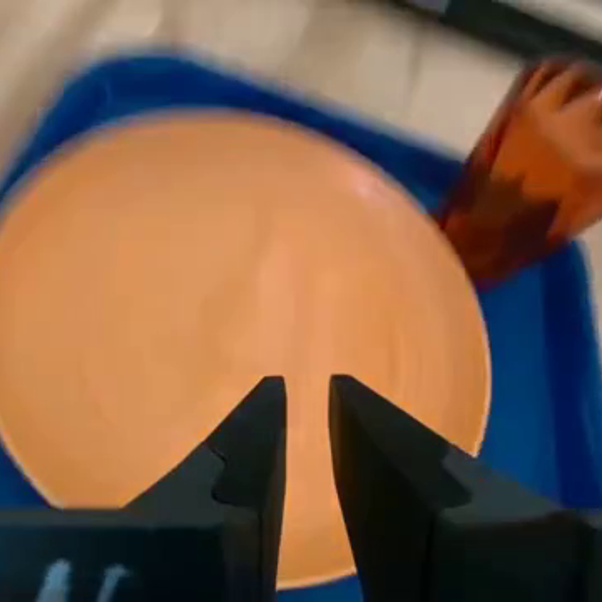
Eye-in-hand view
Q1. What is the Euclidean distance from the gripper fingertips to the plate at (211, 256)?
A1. 19.2 cm

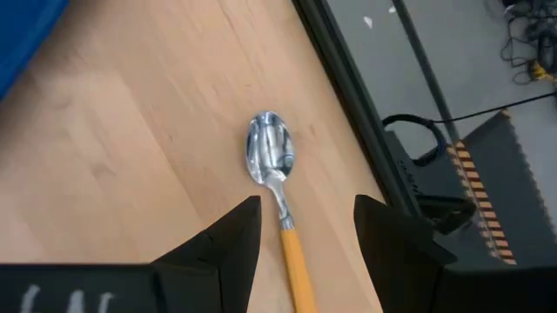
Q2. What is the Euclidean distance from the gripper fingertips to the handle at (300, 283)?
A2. 14.9 cm

